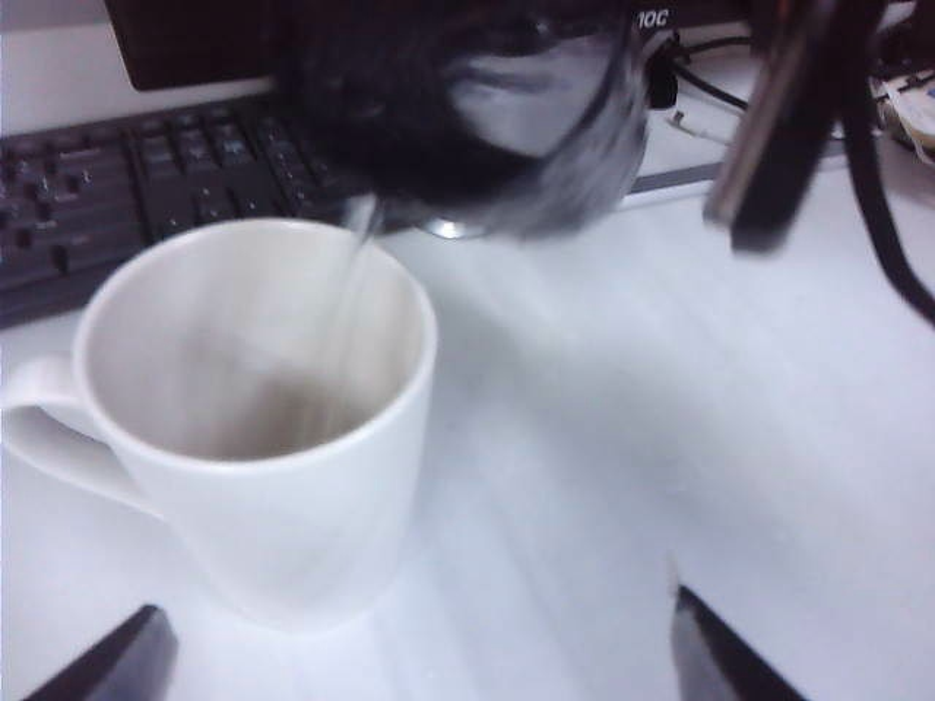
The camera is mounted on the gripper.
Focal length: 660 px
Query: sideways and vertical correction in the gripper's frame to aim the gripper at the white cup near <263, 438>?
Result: 6.8 cm to the left / 6.1 cm down
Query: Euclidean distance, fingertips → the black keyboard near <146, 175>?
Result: 31.9 cm
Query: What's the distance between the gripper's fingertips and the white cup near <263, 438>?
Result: 15.5 cm
